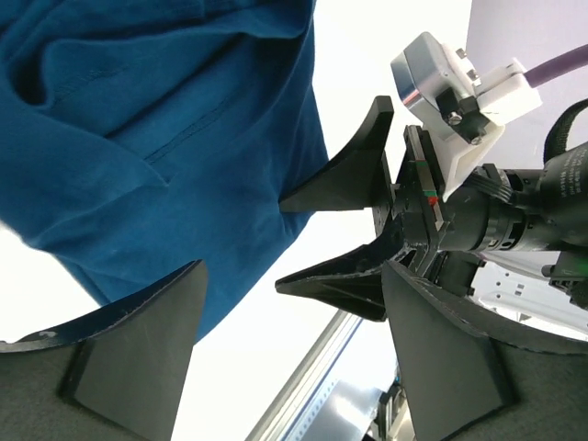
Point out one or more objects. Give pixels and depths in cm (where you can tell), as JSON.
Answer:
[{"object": "white table", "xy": [367, 55], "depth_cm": 34.6}, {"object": "blue t-shirt", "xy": [138, 118], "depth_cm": 16.7}, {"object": "metal rail", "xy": [301, 401], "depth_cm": 50.5}, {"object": "purple cable", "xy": [551, 68]}]

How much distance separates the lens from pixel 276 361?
16.02 inches

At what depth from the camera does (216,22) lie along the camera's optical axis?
17.4 centimetres

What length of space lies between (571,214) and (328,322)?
356mm

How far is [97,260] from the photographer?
0.180 metres

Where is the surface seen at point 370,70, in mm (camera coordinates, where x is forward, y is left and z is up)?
(362, -76, 158)

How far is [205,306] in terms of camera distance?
25.7cm

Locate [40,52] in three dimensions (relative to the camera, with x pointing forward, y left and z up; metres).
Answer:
(0.125, 0.090, 0.061)

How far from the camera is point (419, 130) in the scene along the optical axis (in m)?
0.232

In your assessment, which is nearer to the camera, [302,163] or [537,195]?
[537,195]

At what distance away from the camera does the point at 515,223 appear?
0.219m

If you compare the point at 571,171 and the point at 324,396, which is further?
the point at 324,396

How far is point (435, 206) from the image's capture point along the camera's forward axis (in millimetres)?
193

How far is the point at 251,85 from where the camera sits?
21.2 centimetres

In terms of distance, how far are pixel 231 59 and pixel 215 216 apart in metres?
0.096

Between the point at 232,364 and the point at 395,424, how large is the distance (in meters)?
0.963

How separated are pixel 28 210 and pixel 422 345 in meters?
0.157

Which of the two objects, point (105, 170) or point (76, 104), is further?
point (105, 170)
